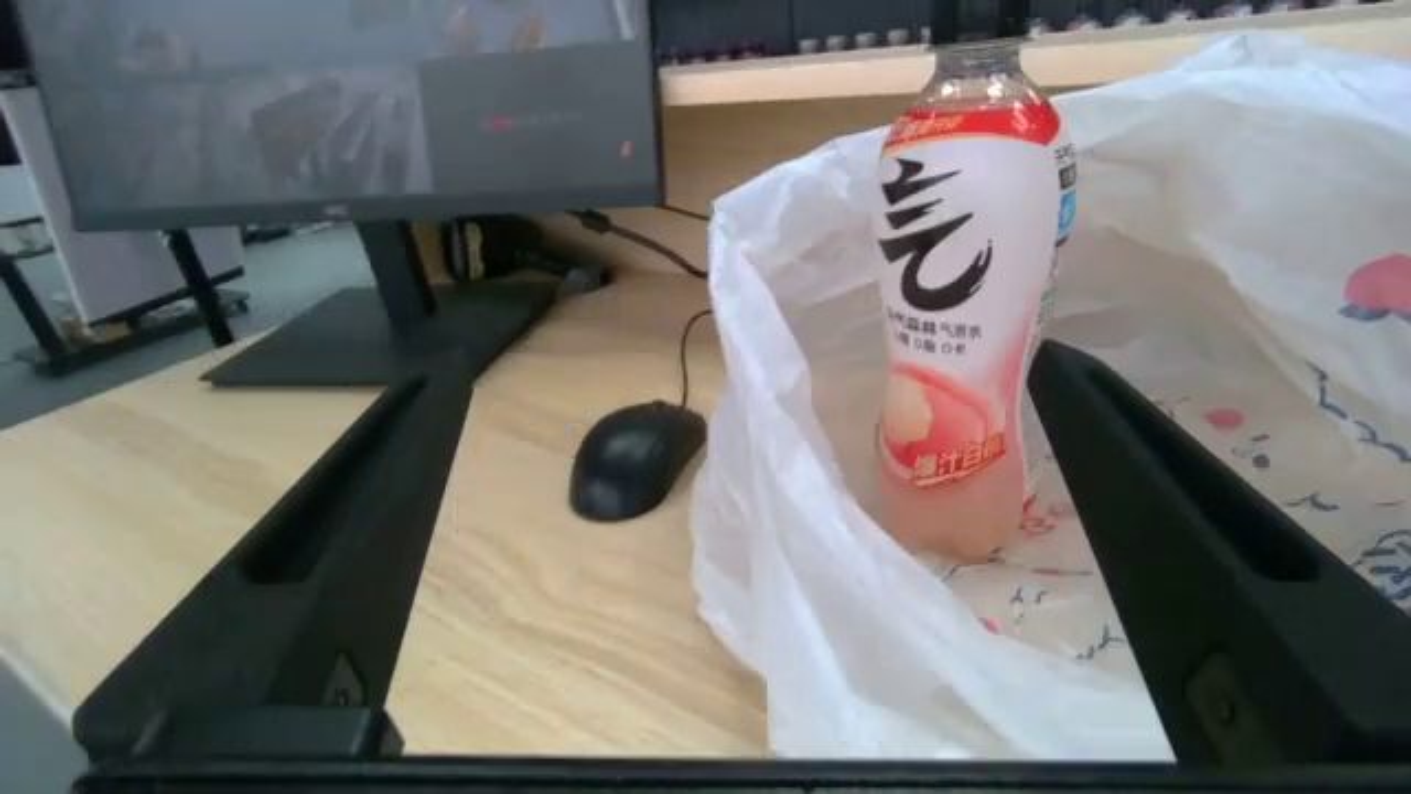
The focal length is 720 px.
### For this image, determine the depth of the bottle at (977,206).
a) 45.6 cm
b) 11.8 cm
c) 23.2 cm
c

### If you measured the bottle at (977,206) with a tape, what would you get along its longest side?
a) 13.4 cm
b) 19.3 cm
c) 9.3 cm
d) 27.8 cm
b

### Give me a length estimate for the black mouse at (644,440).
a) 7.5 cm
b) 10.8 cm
a

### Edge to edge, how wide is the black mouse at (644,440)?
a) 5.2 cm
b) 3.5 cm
a

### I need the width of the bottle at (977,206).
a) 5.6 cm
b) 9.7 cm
a

